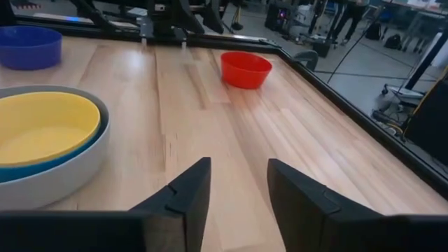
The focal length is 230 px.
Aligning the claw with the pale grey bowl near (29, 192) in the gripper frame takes 17.1 cm to the left and 6.1 cm down.
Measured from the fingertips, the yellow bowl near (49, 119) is 27.8 cm away.
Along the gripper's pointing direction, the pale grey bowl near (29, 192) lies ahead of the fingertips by 6.1 cm.
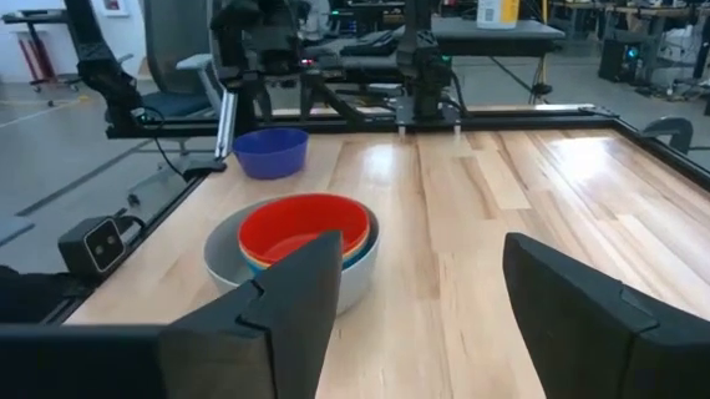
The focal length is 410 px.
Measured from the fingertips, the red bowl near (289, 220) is 33.1 cm away.
